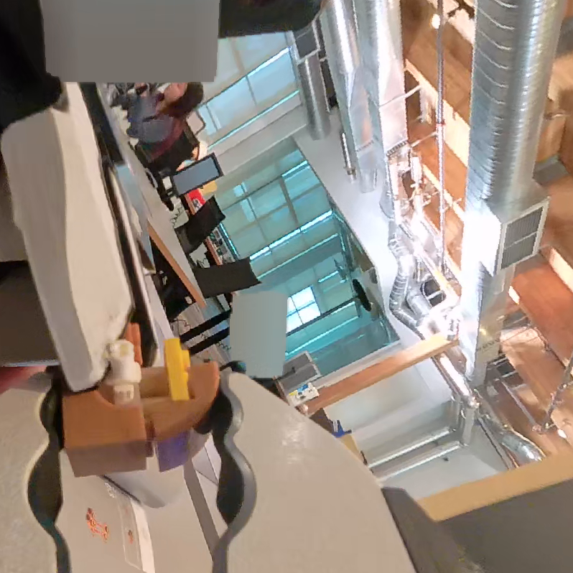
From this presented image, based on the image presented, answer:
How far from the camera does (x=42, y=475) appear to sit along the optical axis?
0.09m

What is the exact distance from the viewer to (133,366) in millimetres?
114

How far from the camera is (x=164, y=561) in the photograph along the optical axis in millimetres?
362

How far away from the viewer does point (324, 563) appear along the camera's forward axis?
0.251 ft

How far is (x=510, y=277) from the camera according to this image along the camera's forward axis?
5.54 metres

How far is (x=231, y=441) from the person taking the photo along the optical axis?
0.330 feet

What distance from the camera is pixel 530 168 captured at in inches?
178.41
